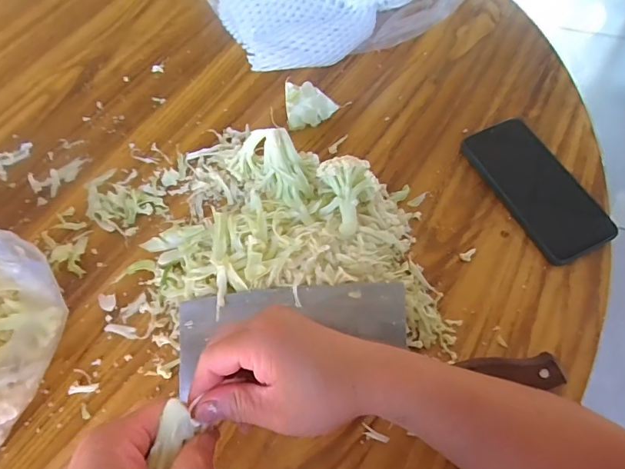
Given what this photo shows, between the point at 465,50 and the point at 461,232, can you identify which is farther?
the point at 465,50

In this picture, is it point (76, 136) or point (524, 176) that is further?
point (76, 136)

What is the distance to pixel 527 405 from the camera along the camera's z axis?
0.269m

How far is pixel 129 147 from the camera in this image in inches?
19.36

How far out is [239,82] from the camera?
1.712ft

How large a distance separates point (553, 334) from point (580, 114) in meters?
0.248

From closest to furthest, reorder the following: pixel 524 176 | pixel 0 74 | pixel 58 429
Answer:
1. pixel 58 429
2. pixel 524 176
3. pixel 0 74

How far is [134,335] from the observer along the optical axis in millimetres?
394

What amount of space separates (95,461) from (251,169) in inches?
11.30

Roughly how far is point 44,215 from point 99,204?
5.8cm

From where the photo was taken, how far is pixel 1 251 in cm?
32.1

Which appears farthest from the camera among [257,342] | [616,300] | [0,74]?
[616,300]

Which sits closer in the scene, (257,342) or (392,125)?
(257,342)

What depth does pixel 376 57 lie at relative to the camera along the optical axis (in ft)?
1.737

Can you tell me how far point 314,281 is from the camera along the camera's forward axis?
37.4cm

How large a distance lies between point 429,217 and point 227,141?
229 millimetres

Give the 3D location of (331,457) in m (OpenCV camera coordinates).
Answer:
(0.015, 0.174, 0.340)

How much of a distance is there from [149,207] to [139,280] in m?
0.077

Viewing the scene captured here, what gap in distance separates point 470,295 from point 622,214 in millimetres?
838

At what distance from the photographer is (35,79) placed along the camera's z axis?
0.548 m

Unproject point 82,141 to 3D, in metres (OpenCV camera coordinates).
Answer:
(-0.258, -0.104, 0.498)

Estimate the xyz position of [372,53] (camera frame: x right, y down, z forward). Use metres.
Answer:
(0.074, -0.223, 0.534)

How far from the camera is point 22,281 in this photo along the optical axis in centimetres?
32.5
